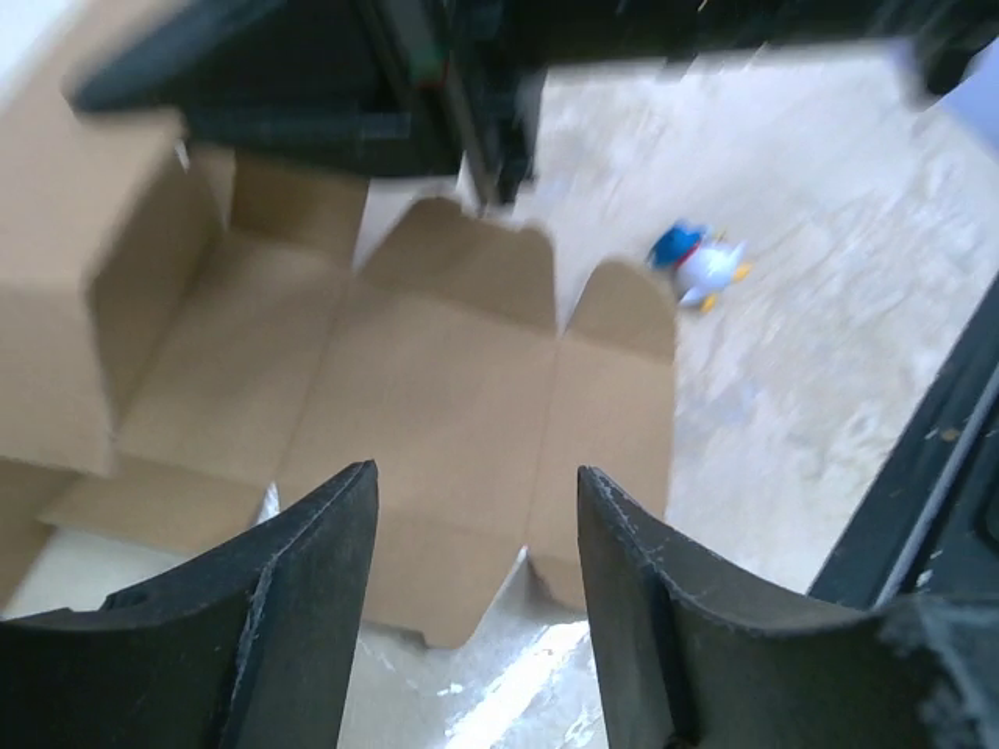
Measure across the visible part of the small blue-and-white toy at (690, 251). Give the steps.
Physical size ~ 4.1 cm
Edges: (670, 230), (725, 288)
Size in pixels = sqrt((725 - 670)**2 + (288 - 230)**2) = 80 px
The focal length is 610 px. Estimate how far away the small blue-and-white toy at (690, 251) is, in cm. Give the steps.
Depth = focal length * physical size / size in pixels = 610 * 4.1 / 80 = 31.3 cm
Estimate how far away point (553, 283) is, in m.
0.294
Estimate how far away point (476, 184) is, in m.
0.158
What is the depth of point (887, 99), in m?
0.476
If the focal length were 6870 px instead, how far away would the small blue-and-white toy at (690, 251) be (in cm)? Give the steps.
Depth = focal length * physical size / size in pixels = 6870 * 4.1 / 80 = 352.1 cm
